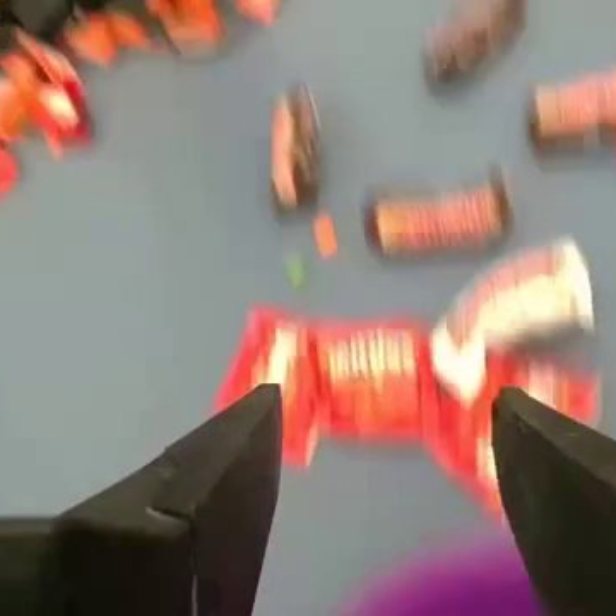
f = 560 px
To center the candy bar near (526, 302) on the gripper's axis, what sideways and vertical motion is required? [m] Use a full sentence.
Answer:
To center the candy bar near (526, 302) on the tool axis, the gripper moves 0.089 m to the right and 0.044 m down.
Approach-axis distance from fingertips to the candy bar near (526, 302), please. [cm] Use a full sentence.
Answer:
In the gripper's forward direction, the gap from the tips to the candy bar near (526, 302) measures 18.5 cm.
